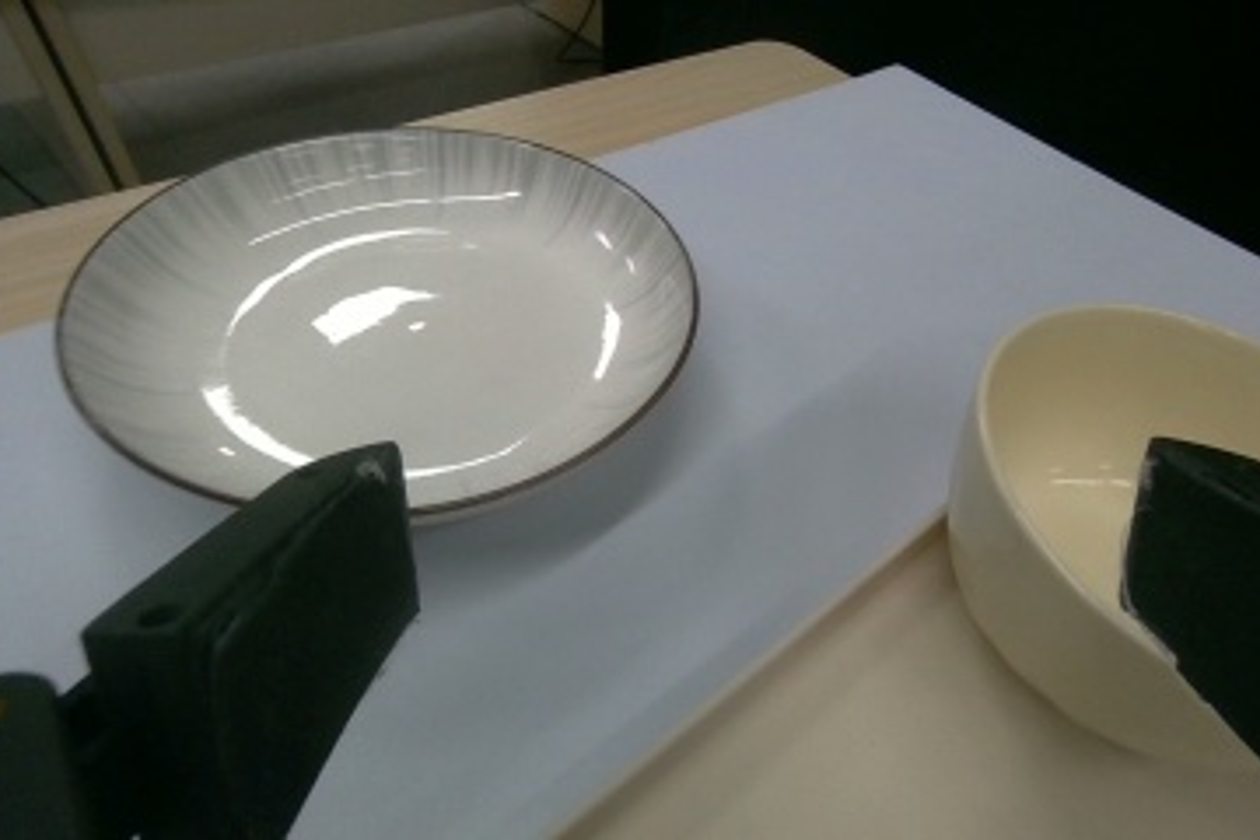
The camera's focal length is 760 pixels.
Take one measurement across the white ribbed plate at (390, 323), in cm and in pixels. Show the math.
Real size ≈ 17.3 cm
Edge pixels: (57, 322), (694, 322)
Size in the image = 694 - 57 = 637 px
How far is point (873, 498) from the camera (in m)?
0.238
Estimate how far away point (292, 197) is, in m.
0.267
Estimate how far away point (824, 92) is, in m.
0.421
